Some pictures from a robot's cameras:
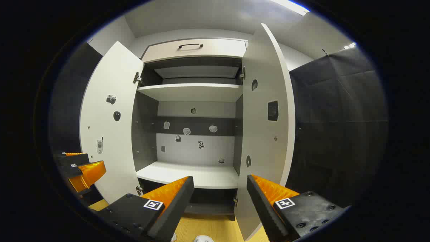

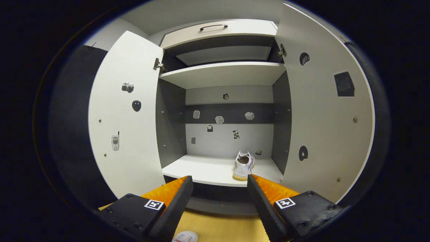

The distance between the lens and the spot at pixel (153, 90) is 377mm.
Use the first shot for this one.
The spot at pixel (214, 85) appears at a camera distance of 430mm.
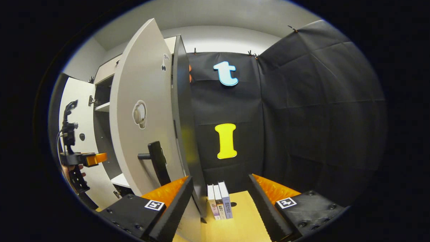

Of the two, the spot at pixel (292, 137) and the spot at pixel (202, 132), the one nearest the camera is the spot at pixel (292, 137).
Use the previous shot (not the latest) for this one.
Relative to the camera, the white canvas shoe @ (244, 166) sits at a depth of 367mm.
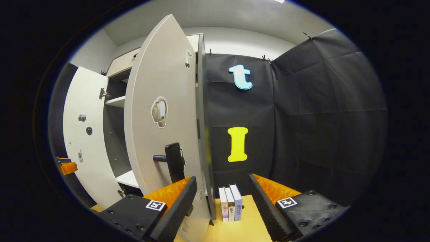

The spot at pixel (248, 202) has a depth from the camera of 612mm.
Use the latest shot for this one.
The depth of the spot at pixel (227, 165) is 906mm.
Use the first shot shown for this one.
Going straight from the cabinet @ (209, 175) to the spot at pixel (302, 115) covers 971mm.
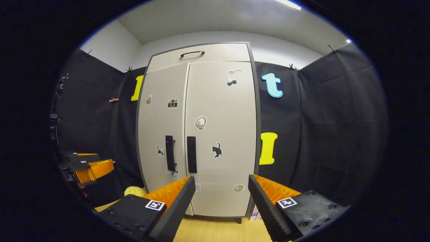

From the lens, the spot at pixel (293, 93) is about 922mm away.
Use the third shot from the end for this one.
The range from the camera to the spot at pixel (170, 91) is 358mm.
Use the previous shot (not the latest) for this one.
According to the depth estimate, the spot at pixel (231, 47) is 997mm from the camera.
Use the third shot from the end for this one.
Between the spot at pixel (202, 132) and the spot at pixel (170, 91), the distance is 600mm.
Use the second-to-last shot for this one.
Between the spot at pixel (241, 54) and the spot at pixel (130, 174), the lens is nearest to the spot at pixel (130, 174).
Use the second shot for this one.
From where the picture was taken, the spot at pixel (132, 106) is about 286mm away.
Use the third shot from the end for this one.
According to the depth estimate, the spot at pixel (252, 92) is 972mm from the camera.
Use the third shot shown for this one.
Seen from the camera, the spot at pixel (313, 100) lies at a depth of 479mm.
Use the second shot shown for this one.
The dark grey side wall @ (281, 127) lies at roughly 411mm from the camera.
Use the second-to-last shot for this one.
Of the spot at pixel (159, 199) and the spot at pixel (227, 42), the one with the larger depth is the spot at pixel (227, 42).
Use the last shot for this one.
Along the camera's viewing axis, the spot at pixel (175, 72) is 441mm out.
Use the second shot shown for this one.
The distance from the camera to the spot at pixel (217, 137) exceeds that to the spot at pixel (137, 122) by 321mm.
